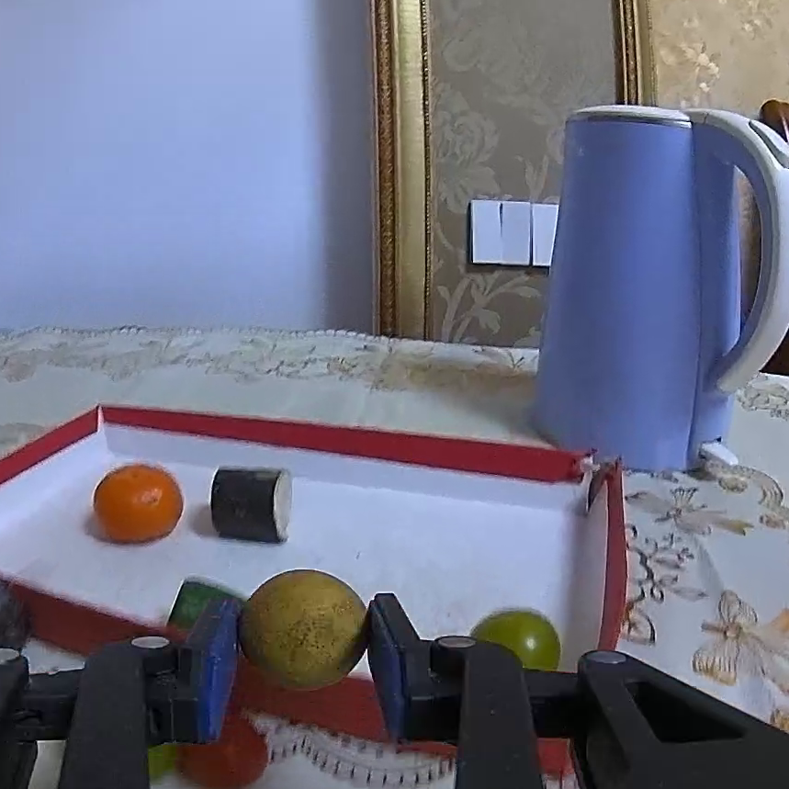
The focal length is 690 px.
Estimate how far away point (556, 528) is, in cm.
33.6
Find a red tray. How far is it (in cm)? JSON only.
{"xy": [366, 436], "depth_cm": 38.7}
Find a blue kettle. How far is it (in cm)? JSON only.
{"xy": [659, 294], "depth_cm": 37.2}
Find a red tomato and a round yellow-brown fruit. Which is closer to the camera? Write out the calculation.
Red tomato: at (223, 758), depth ≈ 19.1 cm
Round yellow-brown fruit: at (303, 625), depth ≈ 13.0 cm
Compare the depths: 13.0 < 19.1
Answer: round yellow-brown fruit
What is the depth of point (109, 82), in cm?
94.4
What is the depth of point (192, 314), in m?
1.070
